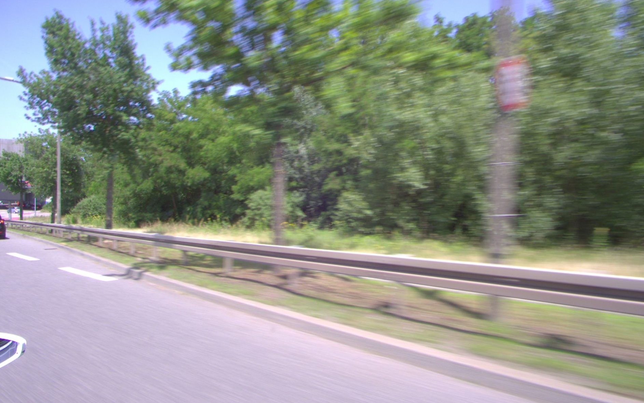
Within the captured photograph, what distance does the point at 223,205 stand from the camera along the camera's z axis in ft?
76.0

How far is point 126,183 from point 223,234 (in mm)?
11404

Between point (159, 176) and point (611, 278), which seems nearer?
point (611, 278)

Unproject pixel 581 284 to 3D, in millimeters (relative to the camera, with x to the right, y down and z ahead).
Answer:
(4582, 1399, 5881)

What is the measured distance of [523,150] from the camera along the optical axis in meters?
9.93

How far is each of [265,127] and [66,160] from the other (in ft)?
77.9

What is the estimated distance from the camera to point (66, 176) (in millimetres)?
22827

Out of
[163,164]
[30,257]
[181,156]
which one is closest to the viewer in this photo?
[30,257]

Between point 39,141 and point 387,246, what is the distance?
23333 mm

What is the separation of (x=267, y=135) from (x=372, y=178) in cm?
886

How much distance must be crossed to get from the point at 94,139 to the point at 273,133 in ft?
38.0

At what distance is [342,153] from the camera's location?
17972mm

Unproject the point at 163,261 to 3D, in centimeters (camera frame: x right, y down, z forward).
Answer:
(-436, 158, 921)

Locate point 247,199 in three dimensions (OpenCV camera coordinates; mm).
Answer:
(-4751, -116, 21627)

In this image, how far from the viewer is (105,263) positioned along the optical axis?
9730mm

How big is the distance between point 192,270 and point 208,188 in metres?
17.5

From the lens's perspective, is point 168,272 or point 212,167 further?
point 212,167

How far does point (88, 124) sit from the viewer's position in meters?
16.3

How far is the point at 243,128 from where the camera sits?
237 inches

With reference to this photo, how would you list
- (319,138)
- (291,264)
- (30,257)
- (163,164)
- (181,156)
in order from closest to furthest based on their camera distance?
1. (291,264)
2. (30,257)
3. (319,138)
4. (163,164)
5. (181,156)

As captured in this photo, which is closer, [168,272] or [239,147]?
[168,272]

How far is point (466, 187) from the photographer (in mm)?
10421

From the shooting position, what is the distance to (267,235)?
13.9 metres
